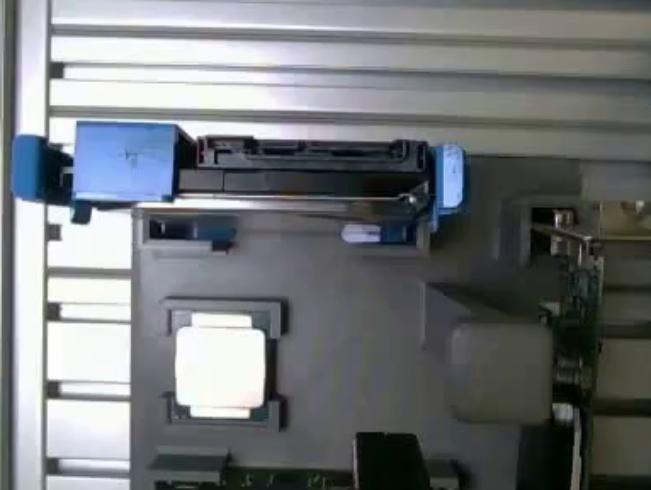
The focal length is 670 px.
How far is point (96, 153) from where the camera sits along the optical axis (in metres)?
0.170

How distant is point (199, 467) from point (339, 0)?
234 mm

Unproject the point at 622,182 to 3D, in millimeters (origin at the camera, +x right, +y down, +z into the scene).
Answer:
(146, -30, 327)

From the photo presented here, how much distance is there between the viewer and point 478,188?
321 mm

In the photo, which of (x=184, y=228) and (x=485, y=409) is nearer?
(x=485, y=409)

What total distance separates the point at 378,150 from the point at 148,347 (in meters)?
0.196

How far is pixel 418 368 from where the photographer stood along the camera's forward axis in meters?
0.322

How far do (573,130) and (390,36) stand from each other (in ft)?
0.331

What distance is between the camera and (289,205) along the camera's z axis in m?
0.180

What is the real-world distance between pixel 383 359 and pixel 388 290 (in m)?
0.034

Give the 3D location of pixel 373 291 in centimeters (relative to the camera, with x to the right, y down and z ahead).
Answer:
(2.3, 2.3, 32.2)

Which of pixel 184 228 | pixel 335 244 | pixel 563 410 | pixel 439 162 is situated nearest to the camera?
pixel 439 162

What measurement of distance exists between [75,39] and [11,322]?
0.146 meters

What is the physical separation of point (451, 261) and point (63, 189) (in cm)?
19.0

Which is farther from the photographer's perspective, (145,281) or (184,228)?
(145,281)

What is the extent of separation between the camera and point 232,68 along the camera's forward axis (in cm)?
33.2

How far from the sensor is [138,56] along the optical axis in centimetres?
33.4

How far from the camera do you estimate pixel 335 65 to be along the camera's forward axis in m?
0.331

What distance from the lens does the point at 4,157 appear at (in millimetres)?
335

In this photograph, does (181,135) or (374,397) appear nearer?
(181,135)

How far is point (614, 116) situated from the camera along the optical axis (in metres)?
0.326

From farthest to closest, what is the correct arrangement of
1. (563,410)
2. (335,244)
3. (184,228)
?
1. (335,244)
2. (184,228)
3. (563,410)

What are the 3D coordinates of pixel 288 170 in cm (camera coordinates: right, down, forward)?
(-1.0, -1.9, 17.5)
